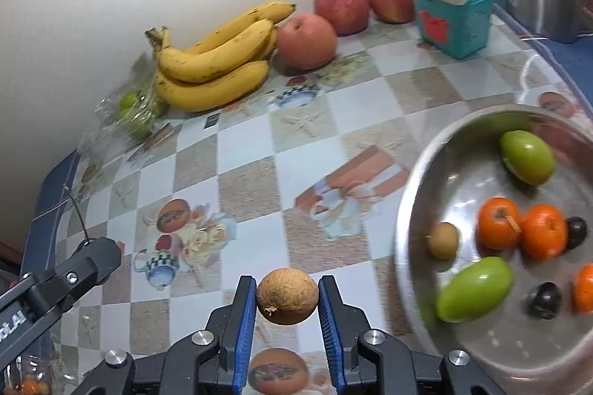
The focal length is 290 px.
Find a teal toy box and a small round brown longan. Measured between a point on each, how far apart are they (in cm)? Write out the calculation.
Teal toy box: at (456, 29), depth: about 20.9 cm
Small round brown longan: at (286, 293), depth: about 11.0 cm
Difference across the image: about 28.3 cm
Depth difference = 20.9 - 11.0 = 9.9 cm
Total distance = sqrt(difference across the image^2 + depth difference^2) = sqrt(28.3^2 + 9.9^2) = 30.0 cm
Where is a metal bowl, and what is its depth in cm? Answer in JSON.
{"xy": [498, 337], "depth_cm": 14.5}
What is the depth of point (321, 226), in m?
0.23
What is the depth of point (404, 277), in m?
0.16
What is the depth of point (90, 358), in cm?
27.7
